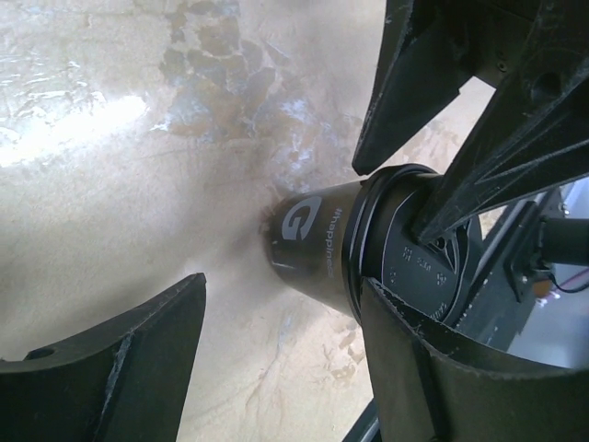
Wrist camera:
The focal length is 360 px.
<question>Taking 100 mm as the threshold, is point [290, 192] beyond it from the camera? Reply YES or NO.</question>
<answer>YES</answer>
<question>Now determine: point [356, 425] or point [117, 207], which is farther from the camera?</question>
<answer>point [356, 425]</answer>
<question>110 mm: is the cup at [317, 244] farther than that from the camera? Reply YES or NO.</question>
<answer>YES</answer>
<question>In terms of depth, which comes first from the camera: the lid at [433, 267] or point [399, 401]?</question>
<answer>point [399, 401]</answer>
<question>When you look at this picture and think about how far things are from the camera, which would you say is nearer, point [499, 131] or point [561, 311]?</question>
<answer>point [499, 131]</answer>
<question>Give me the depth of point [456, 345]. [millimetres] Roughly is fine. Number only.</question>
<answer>78</answer>
